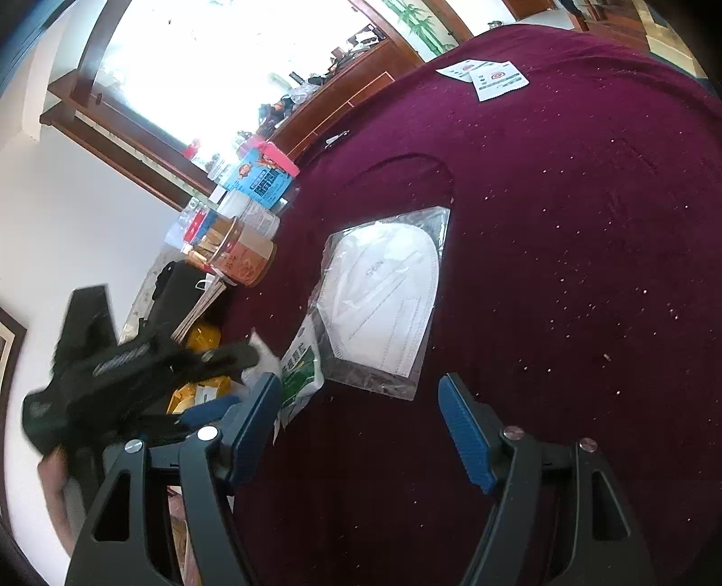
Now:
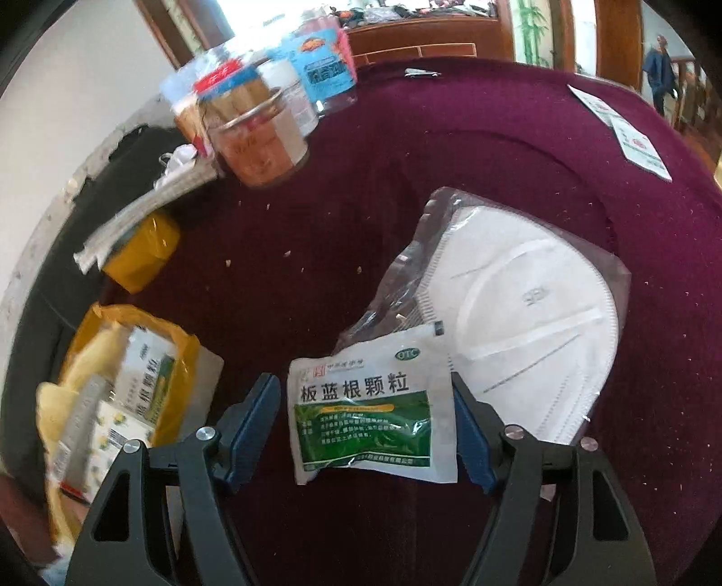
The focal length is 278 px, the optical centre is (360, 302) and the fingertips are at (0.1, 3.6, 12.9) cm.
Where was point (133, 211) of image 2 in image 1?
[182, 328]
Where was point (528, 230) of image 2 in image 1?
[374, 229]
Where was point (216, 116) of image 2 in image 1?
[207, 252]
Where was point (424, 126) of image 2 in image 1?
[334, 189]
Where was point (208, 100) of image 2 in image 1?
[196, 245]
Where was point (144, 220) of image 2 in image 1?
[190, 331]
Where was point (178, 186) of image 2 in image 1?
[205, 303]
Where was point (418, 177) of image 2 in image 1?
[326, 232]
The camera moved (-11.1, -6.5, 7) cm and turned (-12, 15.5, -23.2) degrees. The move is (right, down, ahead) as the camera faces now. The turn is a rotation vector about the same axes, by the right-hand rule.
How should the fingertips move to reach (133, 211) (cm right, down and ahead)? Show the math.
Match in image 1: (182, 328)
Lens distortion: too large to triangulate
Estimated depth ≈ 19.6 cm
Right of the camera ≈ -22.5 cm
Down from the camera ≈ -9.1 cm
From the fingertips = (right, down, depth) − fingertips = (-22.5, -9.1, 19.6) − (0.1, 3.6, 12.9) = (-22.6, -12.7, 6.7) cm
Is that point where the fingertips would close? no
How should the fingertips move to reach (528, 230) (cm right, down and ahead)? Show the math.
Match in image 1: (374, 229)
Lens distortion: too large to triangulate
Estimated depth ≈ 13.8 cm
Right of the camera ≈ 9.9 cm
Down from the camera ≈ -4.3 cm
From the fingertips = (right, down, depth) − fingertips = (9.9, -4.3, 13.8) − (0.1, 3.6, 12.9) = (9.8, -7.9, 0.9) cm
Is that point where the fingertips would close? no
